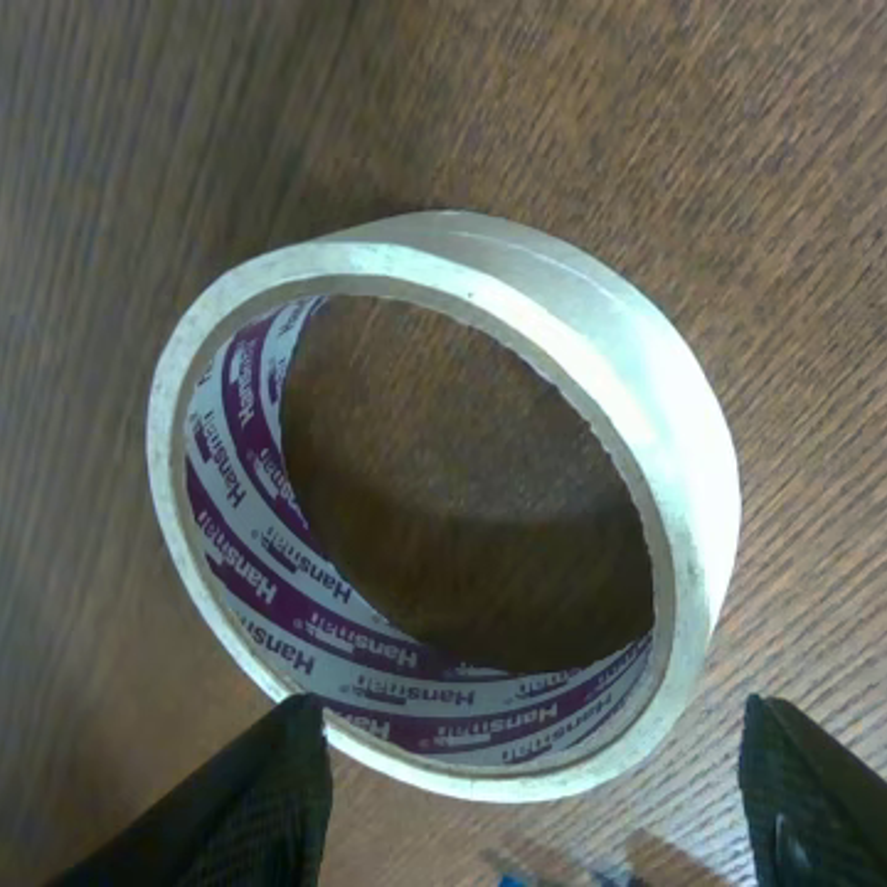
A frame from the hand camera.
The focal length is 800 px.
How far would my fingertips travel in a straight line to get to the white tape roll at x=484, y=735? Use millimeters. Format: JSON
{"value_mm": 42}

